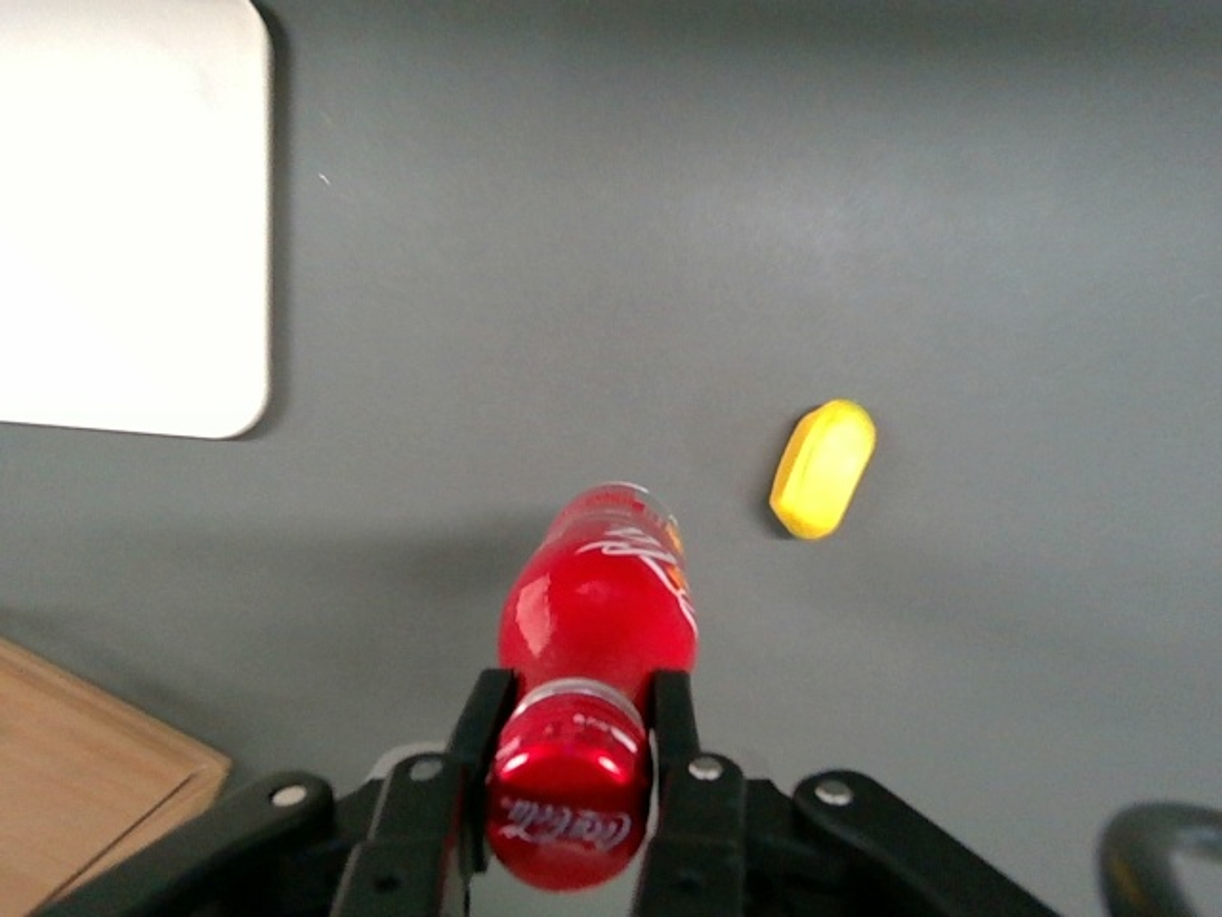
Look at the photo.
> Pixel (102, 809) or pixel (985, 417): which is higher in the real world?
Pixel (102, 809).
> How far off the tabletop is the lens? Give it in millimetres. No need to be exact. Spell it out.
Four hundred sixty-seven millimetres.
